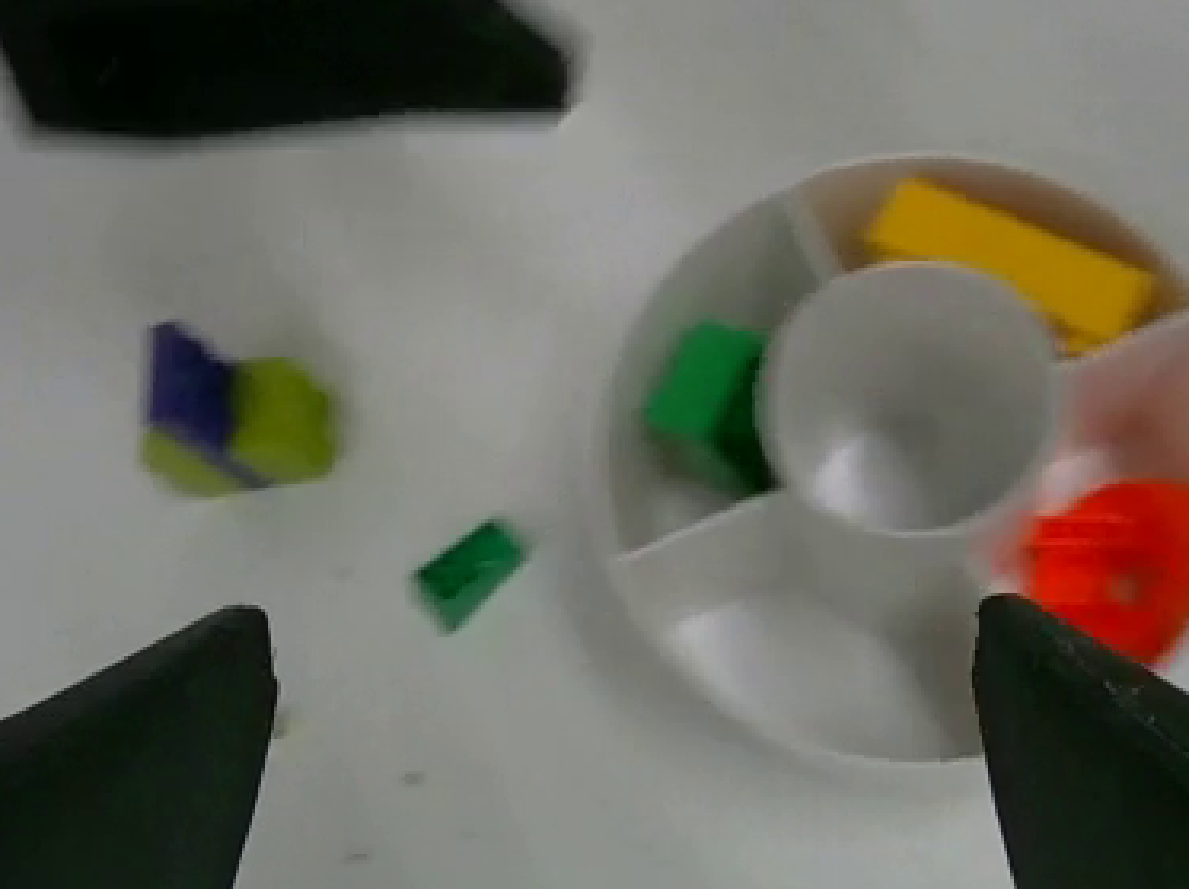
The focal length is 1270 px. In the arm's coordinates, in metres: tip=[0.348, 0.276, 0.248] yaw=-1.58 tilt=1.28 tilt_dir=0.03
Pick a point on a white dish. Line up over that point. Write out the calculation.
White dish: pixel (718, 584)
Where the gripper would land: (772, 843)
Error right in the picture: about -0.008 m
Error up in the picture: about 0.060 m
Picture right, in the arm's axes = (cos(yaw), sin(yaw)) = (cos(-1.58), sin(-1.58)) = (-0.009, -1.000)
Picture up, in the arm's axes = (-sin(yaw), cos(yaw)) = (1.000, -0.009)
Move = error right * picture right + error up * picture up = -0.008 * (-0.009, -1.000) + 0.060 * (1.000, -0.009) = (0.060, 0.007) m
Goal = tip + move = (0.348, 0.276) + (0.060, 0.007) = (0.408, 0.283) m
Distance to move = sqrt(0.060^2 + 0.007^2) = 0.060 m
Lined up already (within 0.02 m)? 0.060 >= 0.02, so no
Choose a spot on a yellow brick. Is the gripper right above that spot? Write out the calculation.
Yellow brick: pixel (1088, 291)
Where the gripper would land: (772, 843)
Error right in the picture: about 0.087 m
Error up in the picture: about 0.110 m
Picture right, in the arm's axes = (cos(yaw), sin(yaw)) = (cos(-1.58), sin(-1.58)) = (-0.009, -1.000)
Picture up, in the arm's axes = (-sin(yaw), cos(yaw)) = (1.000, -0.009)
Move = error right * picture right + error up * picture up = 0.087 * (-0.009, -1.000) + 0.110 * (1.000, -0.009) = (0.109, -0.088) m
Goal = tip + move = (0.348, 0.276) + (0.109, -0.088) = (0.457, 0.188) m
Distance to move = sqrt(0.109^2 + (-0.088)^2) = 0.140 m
Lined up (within 0.02 m)? 0.140 >= 0.02, so no
